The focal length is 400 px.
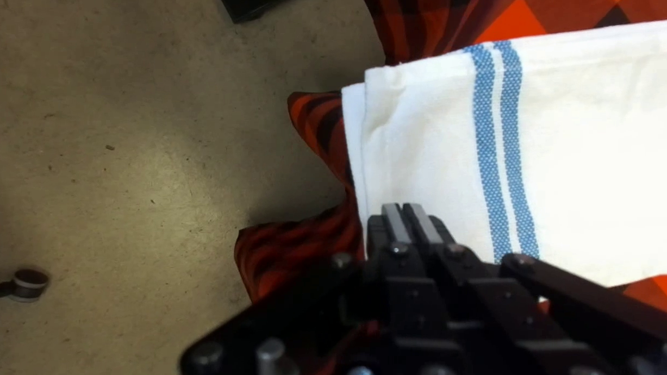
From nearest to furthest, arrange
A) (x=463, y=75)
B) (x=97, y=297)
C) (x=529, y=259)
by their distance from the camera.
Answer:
(x=529, y=259)
(x=463, y=75)
(x=97, y=297)

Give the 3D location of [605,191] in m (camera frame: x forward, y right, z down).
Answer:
(0.203, 0.137, 0.002)

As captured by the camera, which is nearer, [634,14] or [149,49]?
[634,14]

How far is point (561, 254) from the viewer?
0.206 m

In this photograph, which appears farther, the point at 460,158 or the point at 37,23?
the point at 37,23

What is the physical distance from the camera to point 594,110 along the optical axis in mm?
194

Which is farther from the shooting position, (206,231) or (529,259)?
(206,231)

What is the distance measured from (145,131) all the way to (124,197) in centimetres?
15.1

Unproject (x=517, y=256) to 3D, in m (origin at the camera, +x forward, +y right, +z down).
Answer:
(0.125, 0.057, 0.021)

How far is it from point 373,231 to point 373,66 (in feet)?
2.747

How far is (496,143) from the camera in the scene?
0.190 m

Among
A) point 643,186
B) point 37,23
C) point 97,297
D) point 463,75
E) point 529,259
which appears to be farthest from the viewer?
point 97,297

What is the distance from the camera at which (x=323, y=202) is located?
0.948 metres

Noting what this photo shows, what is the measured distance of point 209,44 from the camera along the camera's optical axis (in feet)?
2.820

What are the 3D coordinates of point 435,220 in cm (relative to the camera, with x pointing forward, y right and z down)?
(15.3, 3.9, 1.3)

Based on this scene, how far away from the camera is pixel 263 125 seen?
2.959ft

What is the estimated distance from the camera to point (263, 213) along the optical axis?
92.4 cm

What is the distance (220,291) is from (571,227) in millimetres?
846

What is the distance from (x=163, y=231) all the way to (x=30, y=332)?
13.99 inches

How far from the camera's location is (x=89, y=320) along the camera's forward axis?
2.881 feet

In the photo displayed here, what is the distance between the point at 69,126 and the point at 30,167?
11.6 centimetres

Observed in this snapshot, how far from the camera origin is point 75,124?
2.718ft

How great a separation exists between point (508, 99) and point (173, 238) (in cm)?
84.9
